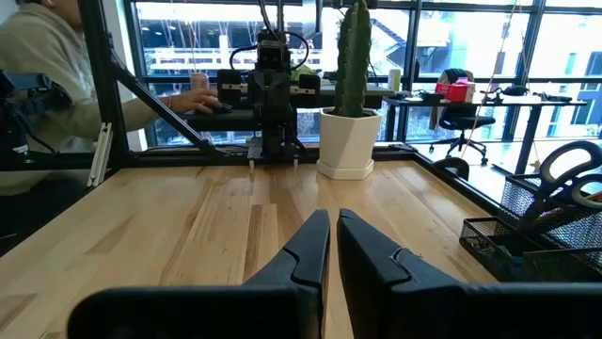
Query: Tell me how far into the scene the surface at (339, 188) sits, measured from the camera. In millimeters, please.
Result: 622
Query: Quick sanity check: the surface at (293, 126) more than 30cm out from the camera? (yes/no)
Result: Yes
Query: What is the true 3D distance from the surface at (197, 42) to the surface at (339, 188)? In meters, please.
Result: 3.239
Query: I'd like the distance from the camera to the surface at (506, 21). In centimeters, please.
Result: 355.1
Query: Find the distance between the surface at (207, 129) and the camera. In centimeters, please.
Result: 102.6
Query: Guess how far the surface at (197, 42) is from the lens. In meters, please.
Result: 3.266
